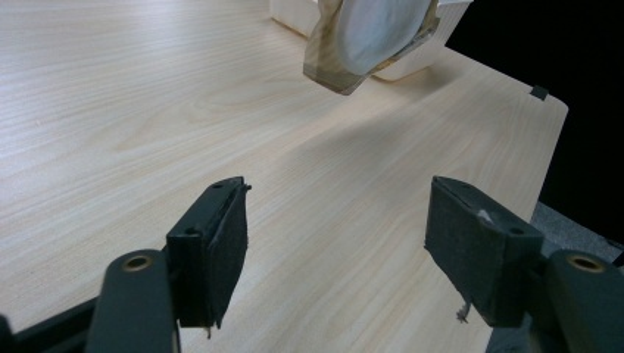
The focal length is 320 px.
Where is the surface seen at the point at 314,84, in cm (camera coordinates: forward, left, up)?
(33.7, -0.2, 9.7)

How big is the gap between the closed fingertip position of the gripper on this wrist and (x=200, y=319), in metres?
0.060

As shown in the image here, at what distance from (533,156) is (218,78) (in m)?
0.326

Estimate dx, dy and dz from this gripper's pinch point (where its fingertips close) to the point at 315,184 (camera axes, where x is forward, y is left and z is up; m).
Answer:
(0.117, 0.007, 0.002)

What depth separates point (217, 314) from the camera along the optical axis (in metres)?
0.074

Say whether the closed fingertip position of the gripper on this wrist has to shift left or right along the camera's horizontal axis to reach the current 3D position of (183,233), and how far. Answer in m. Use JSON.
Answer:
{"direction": "left", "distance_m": 0.037}

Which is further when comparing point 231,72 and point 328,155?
point 231,72

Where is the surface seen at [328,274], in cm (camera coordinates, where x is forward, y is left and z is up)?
(18.1, -0.9, -5.5)

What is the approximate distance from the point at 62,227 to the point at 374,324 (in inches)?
6.73

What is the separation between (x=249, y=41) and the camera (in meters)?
0.379

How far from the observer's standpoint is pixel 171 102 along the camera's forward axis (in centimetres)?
26.2

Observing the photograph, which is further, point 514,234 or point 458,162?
point 458,162

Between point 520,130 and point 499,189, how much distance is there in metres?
0.132

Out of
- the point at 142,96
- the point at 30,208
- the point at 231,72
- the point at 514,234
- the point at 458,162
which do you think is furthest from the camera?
the point at 231,72

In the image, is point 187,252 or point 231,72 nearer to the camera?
point 187,252

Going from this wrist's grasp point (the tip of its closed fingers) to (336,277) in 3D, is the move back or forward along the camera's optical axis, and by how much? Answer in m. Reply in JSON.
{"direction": "forward", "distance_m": 0.067}

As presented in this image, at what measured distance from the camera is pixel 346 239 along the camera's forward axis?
20.1 cm

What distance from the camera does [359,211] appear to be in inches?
8.70

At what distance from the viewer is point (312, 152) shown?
0.255 meters

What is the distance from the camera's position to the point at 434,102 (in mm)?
366

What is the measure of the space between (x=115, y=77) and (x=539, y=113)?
0.475 meters

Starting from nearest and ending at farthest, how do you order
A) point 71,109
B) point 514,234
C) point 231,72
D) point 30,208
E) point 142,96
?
point 514,234 → point 30,208 → point 71,109 → point 142,96 → point 231,72

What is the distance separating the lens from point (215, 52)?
34.1 centimetres

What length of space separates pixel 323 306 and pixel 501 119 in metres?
0.325

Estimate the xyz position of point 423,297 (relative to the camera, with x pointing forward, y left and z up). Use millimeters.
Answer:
(183, -64, -70)

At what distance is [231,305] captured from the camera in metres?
0.157

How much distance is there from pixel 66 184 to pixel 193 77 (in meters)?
0.152
